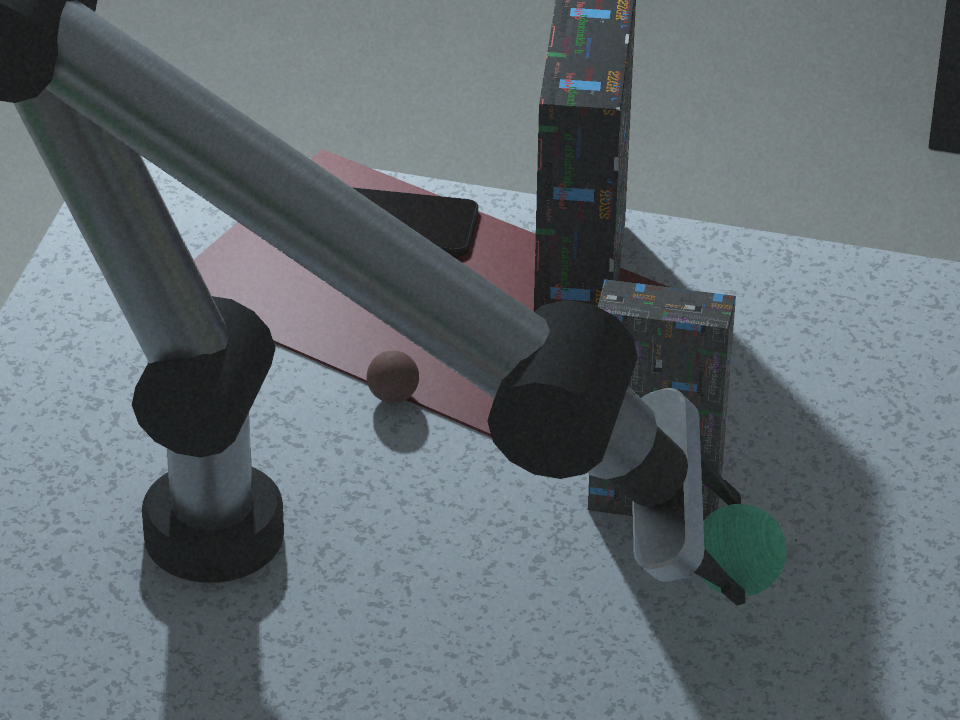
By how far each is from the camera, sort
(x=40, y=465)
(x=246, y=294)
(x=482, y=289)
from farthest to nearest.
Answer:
(x=246, y=294) > (x=40, y=465) > (x=482, y=289)

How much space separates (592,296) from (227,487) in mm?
352

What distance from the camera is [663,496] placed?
80.74 inches

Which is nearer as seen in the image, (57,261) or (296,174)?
(296,174)

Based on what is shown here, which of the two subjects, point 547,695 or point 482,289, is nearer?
point 482,289

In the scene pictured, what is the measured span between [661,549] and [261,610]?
332mm

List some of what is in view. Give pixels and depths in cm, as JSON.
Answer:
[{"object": "box", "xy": [583, 149], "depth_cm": 231.8}]

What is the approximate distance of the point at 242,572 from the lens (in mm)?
2243

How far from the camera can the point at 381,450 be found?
2358 millimetres

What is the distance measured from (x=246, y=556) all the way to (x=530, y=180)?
5.392 ft

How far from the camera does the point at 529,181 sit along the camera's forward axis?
3823 mm

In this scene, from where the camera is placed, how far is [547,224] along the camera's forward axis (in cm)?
236.6

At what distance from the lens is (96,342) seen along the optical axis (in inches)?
96.50

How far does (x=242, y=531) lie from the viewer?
7.341 ft

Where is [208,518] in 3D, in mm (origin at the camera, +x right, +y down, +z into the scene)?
(-191, 112, 2230)

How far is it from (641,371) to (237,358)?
28.4cm

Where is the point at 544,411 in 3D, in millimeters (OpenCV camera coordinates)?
(40, 32, 1938)

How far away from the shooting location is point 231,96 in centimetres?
395.3
